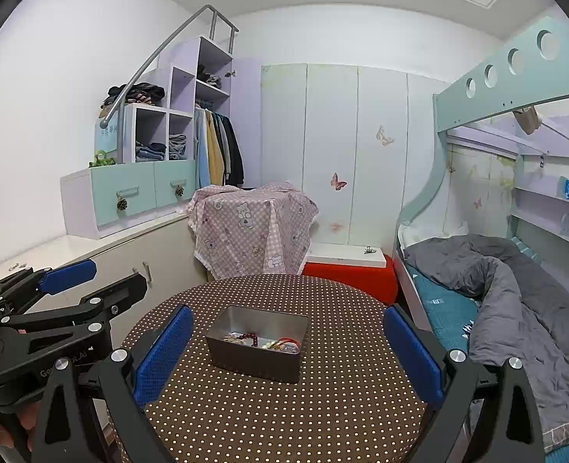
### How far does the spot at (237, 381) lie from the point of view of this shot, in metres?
0.299m from the camera.

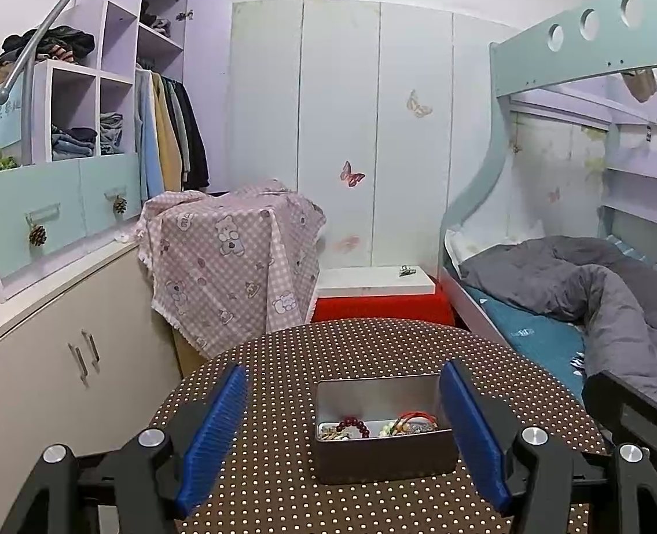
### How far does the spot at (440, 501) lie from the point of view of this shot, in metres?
0.270m from the camera.

